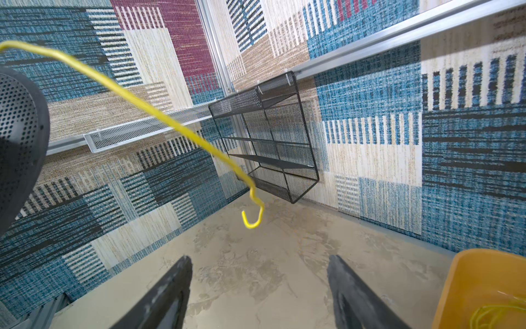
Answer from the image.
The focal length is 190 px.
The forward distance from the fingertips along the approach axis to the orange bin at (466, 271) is 4.5 inches.
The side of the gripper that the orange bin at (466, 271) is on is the right.
